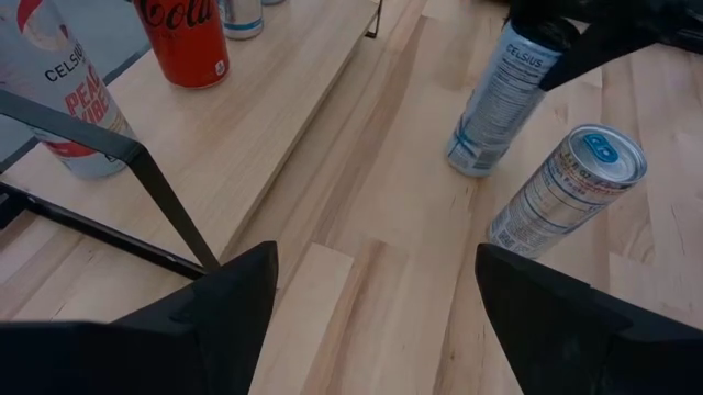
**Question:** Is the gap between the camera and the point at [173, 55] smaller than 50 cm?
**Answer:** Yep.

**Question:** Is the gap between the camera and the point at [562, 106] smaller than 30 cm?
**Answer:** Nope.

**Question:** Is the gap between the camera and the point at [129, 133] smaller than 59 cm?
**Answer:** Yep.

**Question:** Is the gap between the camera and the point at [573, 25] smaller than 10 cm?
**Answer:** Nope.

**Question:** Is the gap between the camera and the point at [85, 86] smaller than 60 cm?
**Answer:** Yep.

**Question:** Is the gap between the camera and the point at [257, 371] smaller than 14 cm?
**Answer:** Nope.

